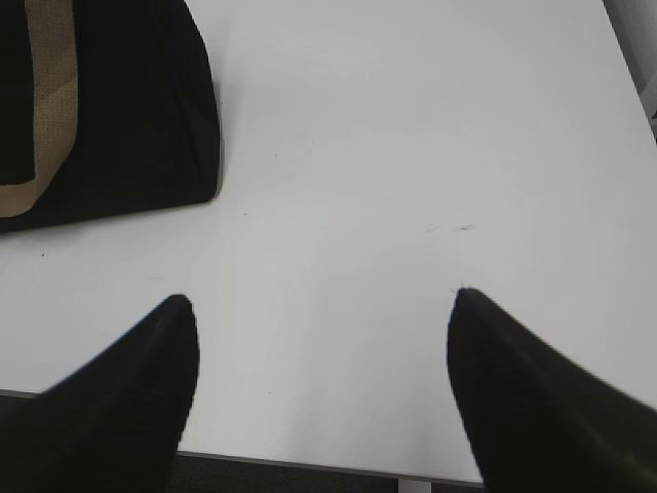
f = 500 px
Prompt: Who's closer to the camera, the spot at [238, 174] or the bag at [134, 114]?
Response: The bag at [134, 114]

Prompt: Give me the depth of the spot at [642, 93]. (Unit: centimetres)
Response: Approx. 48.2 cm

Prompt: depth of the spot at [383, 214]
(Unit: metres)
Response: Approx. 0.394 m

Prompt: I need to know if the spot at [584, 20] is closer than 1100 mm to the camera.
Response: Yes

